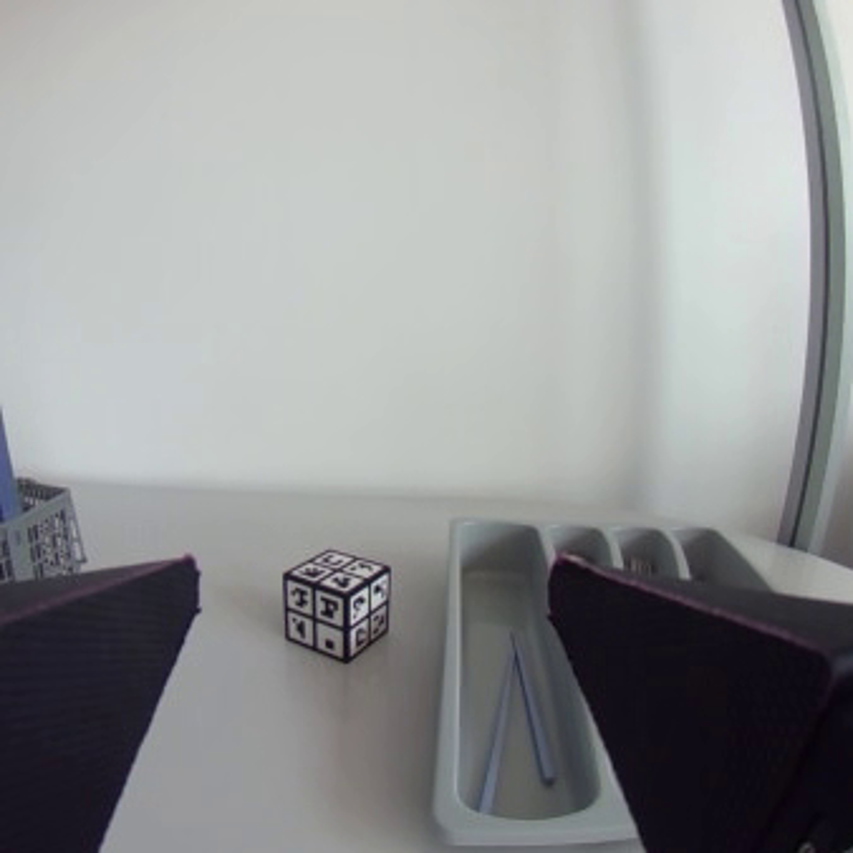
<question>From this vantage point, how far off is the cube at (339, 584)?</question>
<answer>~40.7cm</answer>
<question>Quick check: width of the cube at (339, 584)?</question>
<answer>~8.0cm</answer>
